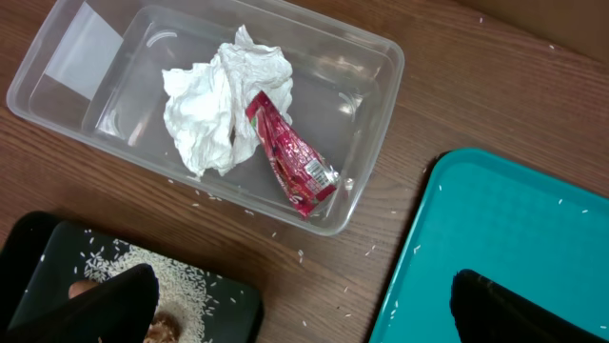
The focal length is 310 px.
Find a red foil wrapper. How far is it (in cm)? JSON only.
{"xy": [289, 156], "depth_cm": 33.8}
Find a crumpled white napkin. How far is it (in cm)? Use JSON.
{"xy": [214, 105], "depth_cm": 34.9}
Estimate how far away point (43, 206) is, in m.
0.358
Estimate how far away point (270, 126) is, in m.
0.335
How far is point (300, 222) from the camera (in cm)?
33.3
